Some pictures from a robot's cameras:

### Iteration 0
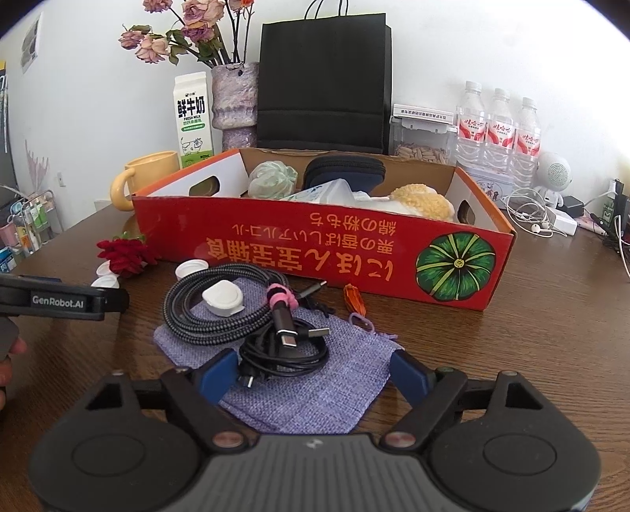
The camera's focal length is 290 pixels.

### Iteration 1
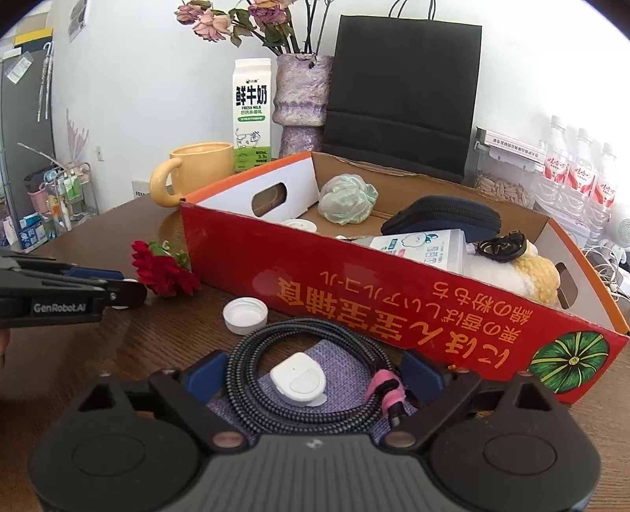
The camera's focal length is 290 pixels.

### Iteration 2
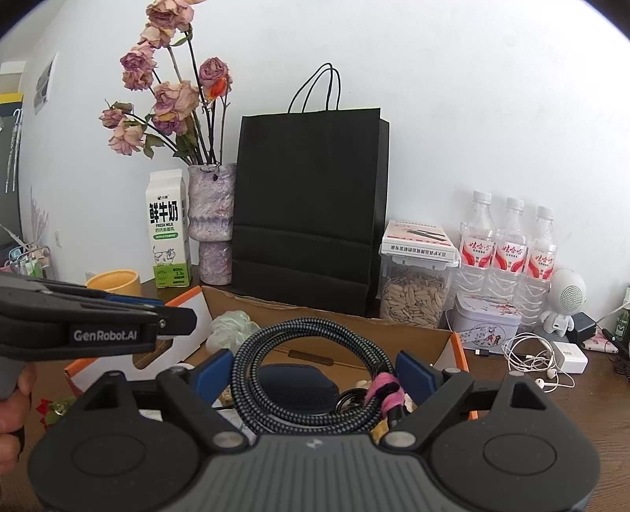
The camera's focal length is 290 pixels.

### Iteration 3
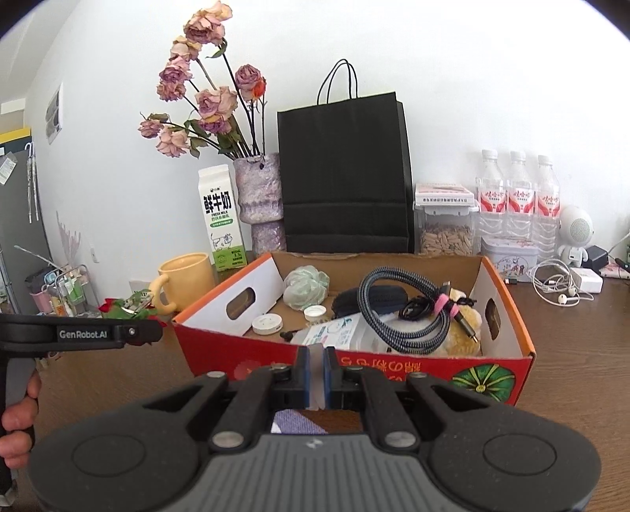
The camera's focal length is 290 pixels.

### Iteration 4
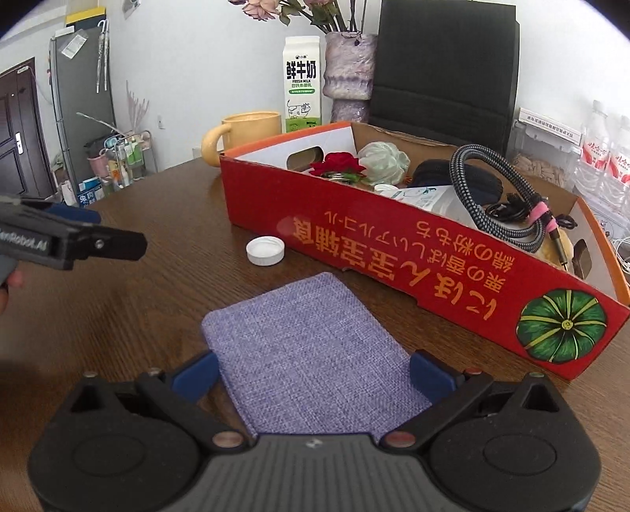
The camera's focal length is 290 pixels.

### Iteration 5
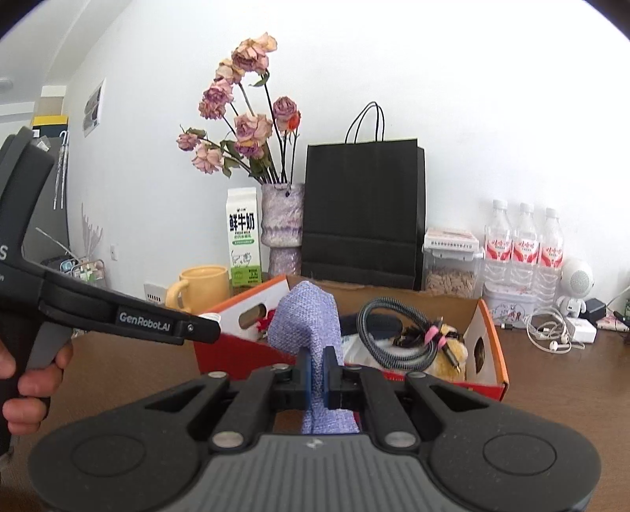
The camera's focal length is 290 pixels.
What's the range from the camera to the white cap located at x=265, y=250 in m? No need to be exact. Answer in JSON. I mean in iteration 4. {"value_m": 0.22}
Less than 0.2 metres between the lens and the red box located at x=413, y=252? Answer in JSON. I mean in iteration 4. {"value": true}
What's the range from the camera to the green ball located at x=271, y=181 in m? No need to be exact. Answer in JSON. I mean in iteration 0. {"value_m": 0.37}
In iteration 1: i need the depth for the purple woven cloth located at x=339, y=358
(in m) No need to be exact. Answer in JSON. {"value_m": 0.17}
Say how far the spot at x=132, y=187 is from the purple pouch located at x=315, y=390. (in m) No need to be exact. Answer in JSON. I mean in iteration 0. {"value_m": 0.42}
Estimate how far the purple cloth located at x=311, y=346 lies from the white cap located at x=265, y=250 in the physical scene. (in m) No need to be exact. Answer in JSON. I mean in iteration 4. {"value_m": 0.09}
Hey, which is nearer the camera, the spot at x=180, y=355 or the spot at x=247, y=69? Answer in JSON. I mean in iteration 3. {"value": "spot at x=180, y=355"}
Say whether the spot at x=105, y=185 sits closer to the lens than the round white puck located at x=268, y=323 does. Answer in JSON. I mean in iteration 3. {"value": false}
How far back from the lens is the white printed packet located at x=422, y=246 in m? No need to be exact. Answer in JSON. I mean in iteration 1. {"value_m": 0.17}
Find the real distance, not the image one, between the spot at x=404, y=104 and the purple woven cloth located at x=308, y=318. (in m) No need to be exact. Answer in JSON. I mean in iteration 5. {"value_m": 0.63}
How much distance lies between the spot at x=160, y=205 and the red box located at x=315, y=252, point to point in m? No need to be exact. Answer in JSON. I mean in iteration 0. {"value_m": 0.14}
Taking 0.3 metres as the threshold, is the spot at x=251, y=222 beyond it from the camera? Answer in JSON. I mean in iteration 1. {"value": false}
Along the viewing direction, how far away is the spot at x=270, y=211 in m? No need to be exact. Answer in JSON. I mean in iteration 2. {"value_m": 0.47}
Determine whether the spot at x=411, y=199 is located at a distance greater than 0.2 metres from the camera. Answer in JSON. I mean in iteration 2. {"value": true}
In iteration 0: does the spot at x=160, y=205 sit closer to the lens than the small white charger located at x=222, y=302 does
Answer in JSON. {"value": false}
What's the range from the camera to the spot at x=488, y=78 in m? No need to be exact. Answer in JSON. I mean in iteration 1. {"value_m": 0.37}
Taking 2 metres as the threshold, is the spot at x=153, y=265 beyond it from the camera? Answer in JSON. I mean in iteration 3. {"value": false}
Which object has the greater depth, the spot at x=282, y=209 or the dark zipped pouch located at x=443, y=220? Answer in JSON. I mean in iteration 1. {"value": "spot at x=282, y=209"}
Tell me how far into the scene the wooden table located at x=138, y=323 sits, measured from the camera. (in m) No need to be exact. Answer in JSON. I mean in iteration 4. {"value_m": 0.18}
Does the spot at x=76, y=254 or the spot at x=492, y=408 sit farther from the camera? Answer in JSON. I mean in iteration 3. {"value": "spot at x=76, y=254"}
